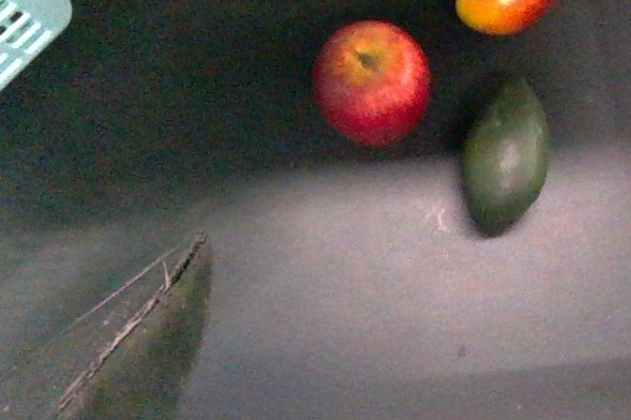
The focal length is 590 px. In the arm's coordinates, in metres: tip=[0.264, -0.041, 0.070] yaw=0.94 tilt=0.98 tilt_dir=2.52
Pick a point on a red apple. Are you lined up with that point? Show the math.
Red apple: at (372, 70)
Going straight down, the gripper lands at: (418, 369)
Error right in the image ≈ -0.030 m
Error up in the image ≈ 0.164 m
Image right, in the arm's axes = (cos(yaw), sin(yaw)) = (cos(0.94), sin(0.94)) = (0.590, 0.808)
Image up, in the arm's axes = (-sin(yaw), cos(yaw)) = (-0.808, 0.590)
Move = error right × image right + error up × image up = -0.030 × (0.590, 0.808) + 0.164 × (-0.808, 0.590) = (-0.150, 0.073) m
Goal = tip + move = (0.264, -0.041) + (-0.150, 0.073) = (0.114, 0.032) m
Length of the move = √((-0.150)² + 0.073²) = 0.167 m
Lined up (within 0.02 m)? 0.167 ≥ 0.02, so no
